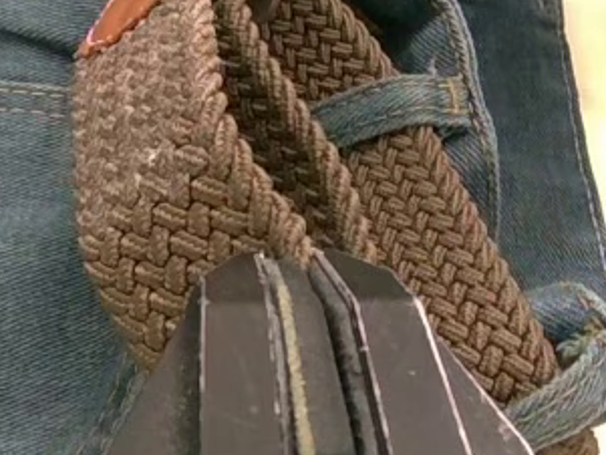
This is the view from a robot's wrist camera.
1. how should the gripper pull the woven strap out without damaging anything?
grip it firmly and slide it gently along through the loops
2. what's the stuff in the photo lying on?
a pale, light-coloured surface
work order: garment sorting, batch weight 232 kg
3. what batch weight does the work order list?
232 kg
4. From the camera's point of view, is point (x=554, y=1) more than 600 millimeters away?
nope
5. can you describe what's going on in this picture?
a close-up shows a brown woven belt threaded through the loops of a pair of blue jeans. the dark gripper fingers come in from the bottom and are right at the belt, and a bit of brown leather-like trim shows at the top.
